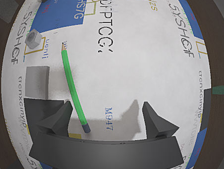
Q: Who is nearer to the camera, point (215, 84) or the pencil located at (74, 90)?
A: the pencil located at (74, 90)
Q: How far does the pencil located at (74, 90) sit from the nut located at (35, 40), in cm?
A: 11.9 centimetres
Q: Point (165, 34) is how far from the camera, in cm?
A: 14.3 centimetres
